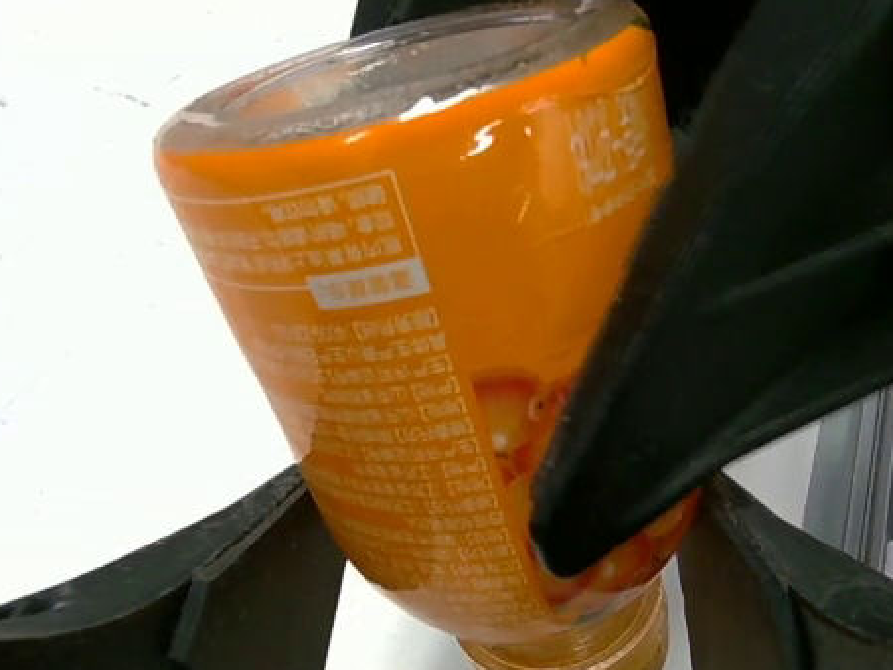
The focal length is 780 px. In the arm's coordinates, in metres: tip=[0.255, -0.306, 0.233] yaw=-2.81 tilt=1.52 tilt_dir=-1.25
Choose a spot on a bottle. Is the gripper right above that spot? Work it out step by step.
Bottle: pixel (411, 204)
Going straight down, the gripper lands at: (512, 472)
Gap right in the picture: about -0.028 m
Gap up in the picture: about -0.015 m, after correcting for the viewing angle (in raw pixels, the point is above the landing spot)
Picture right, in the arm's axes = (cos(yaw), sin(yaw)) = (cos(-2.81), sin(-2.81)) = (-0.946, -0.326)
Picture up, in the arm's axes = (-sin(yaw), cos(yaw)) = (0.326, -0.946)
Move = gap right * picture right + gap up * picture up = -0.028 * (-0.946, -0.326) + (-0.015) * (0.326, -0.946) = (0.022, 0.023) m
Goal = tip + move = (0.255, -0.306) + (0.022, 0.023) = (0.277, -0.283) m
Distance to move = sqrt(0.022^2 + 0.023^2) = 0.032 m
Lined up (within 0.02 m)? 0.032 >= 0.02, so no
